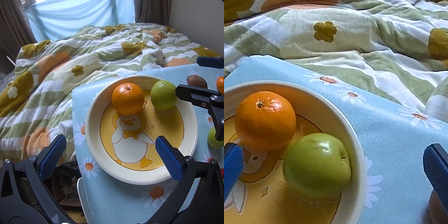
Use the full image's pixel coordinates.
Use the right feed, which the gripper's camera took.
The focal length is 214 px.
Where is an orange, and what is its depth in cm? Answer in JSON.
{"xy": [266, 121], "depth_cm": 17.1}
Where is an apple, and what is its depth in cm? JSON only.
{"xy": [317, 165], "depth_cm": 14.2}
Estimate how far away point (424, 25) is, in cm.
56.2
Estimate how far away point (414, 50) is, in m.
0.56
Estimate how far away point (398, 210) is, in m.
0.16
